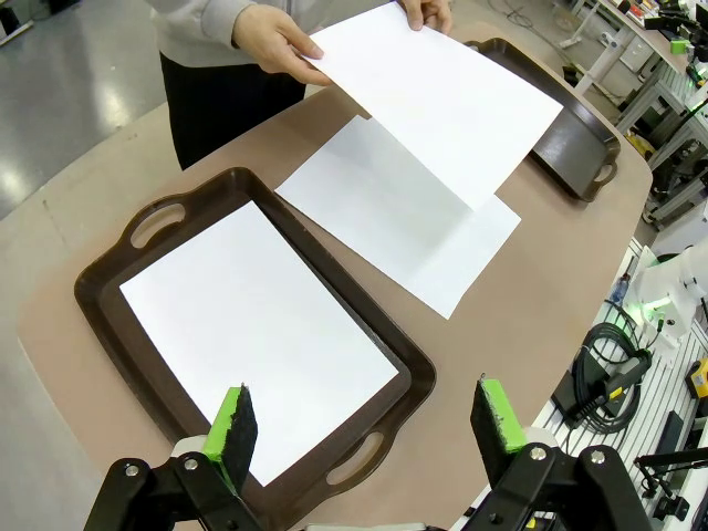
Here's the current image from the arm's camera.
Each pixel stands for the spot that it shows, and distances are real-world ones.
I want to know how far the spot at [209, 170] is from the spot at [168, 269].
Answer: Around 16.1 cm
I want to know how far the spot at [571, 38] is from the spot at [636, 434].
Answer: Around 316.2 cm
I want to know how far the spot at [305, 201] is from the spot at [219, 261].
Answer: Around 14.6 cm
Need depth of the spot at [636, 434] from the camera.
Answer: Around 65.9 cm
